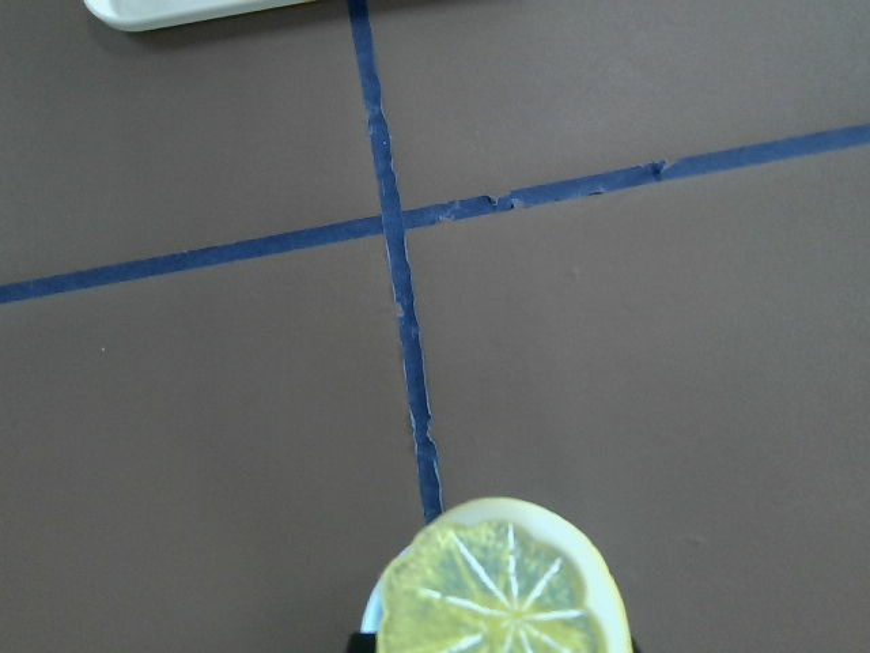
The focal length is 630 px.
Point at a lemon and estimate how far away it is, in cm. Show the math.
Location: (499, 577)
Edges: (384, 575), (609, 575)
Size in the image = 609 - 384 = 225 px
True size ≈ 5.3 cm
Depth = focal length × true size / size in the image = 630 × 5.3 / 225 = 14.8 cm
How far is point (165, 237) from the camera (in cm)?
31.8
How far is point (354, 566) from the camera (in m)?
0.276
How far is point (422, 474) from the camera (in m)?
0.281
